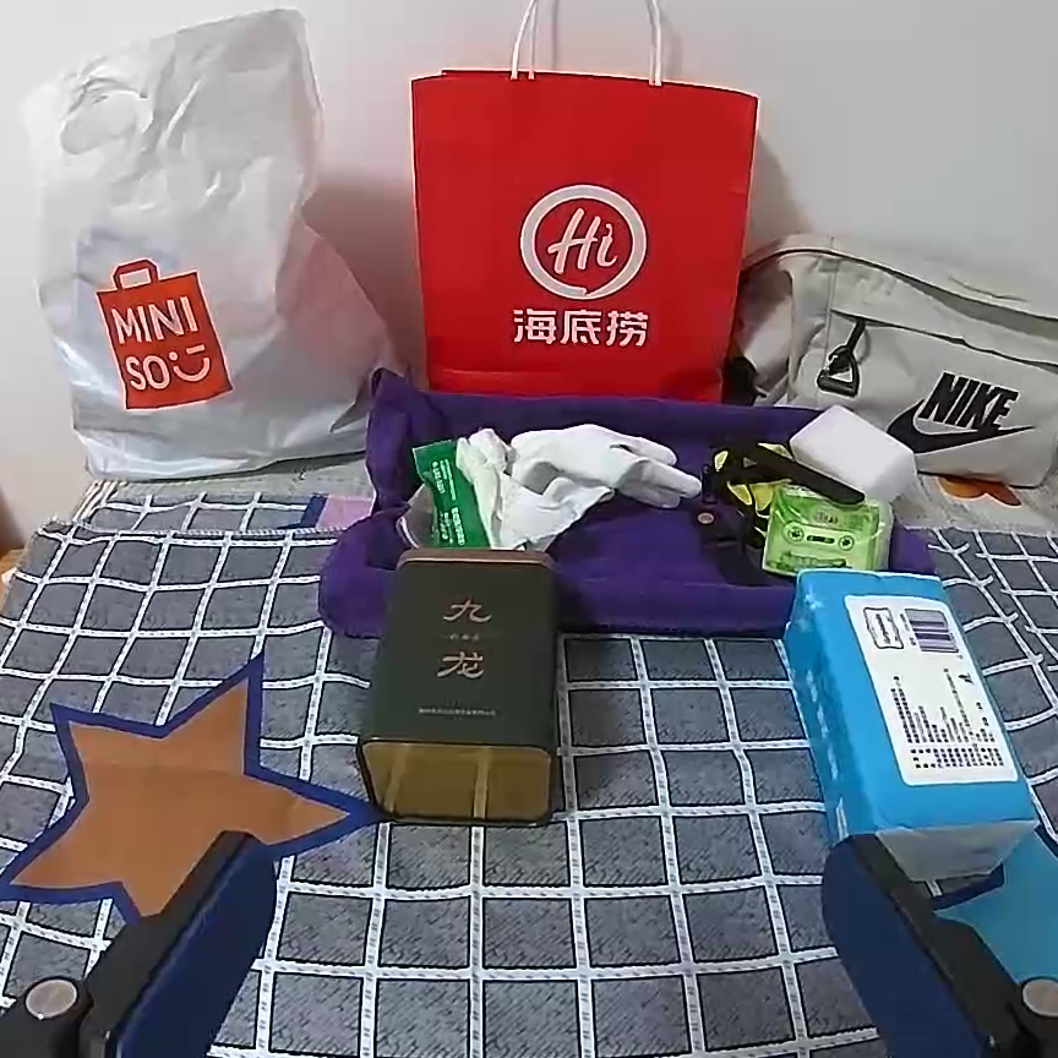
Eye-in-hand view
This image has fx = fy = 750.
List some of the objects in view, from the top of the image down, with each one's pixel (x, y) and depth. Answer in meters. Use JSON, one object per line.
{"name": "white plastic bag", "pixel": [201, 327], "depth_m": 0.400}
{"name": "white glove", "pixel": [533, 487], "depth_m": 0.458}
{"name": "green plastic packet", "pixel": [457, 522], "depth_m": 0.445}
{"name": "green plastic packet", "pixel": [806, 529], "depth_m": 0.428}
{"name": "purple fabric tray", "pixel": [626, 566], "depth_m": 0.453}
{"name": "blue box", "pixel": [907, 741], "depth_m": 0.300}

